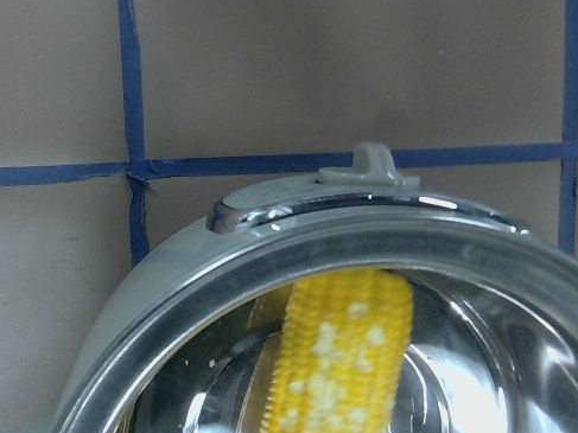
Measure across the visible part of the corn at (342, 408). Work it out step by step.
Actual size ≈ 5.0 cm
Edge pixels: (269, 393), (390, 419)
Size in pixels = √((390 - 269)² + (419 - 393)²) = 124 px
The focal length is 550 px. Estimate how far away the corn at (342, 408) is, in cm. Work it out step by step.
Distance = focal length × actual size / size in pixels = 550 × 5.0 / 124 = 22.2 cm
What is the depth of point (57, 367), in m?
0.304
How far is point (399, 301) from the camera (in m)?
0.217
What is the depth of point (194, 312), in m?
0.174
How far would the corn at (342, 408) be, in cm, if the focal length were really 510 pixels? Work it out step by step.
Distance = focal length × actual size / size in pixels = 510 × 5.0 / 124 = 20.6 cm
